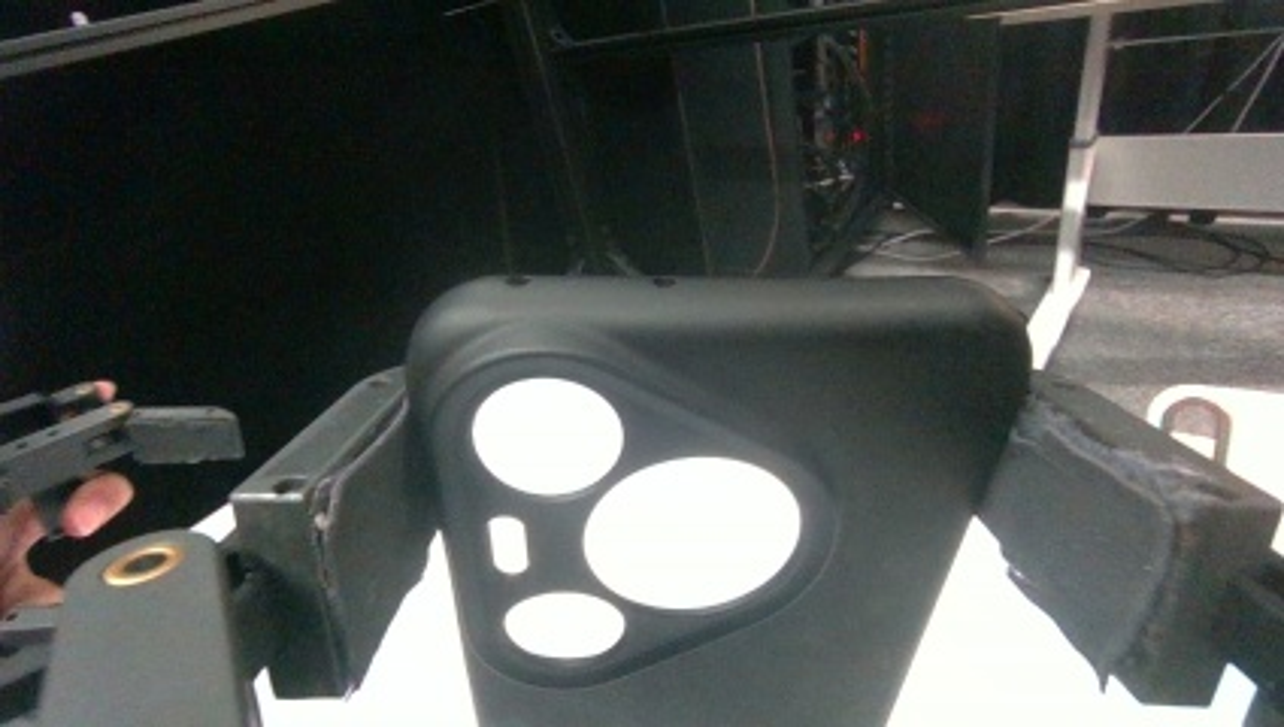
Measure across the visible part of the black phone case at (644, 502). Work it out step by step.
Real size ≈ 7.1 cm
Opposite edges: (437, 502), (976, 502)
Apparent size = 976 - 437 = 539 px
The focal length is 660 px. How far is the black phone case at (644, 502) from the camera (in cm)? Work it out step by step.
Depth = focal length × real size / apparent size = 660 × 7.1 / 539 = 8.7 cm
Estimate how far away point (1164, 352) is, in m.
1.38
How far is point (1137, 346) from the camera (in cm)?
141.1
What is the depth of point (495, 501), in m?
0.08
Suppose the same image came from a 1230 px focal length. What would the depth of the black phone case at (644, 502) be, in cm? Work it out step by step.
Depth = focal length × real size / apparent size = 1230 × 7.1 / 539 = 16.2 cm
